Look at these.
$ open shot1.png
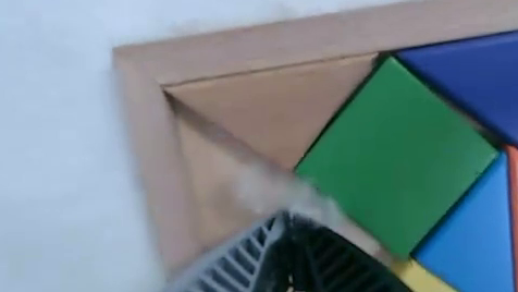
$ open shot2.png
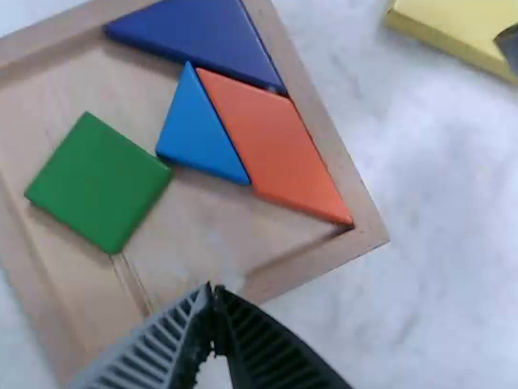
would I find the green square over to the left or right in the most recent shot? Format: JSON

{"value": "left"}

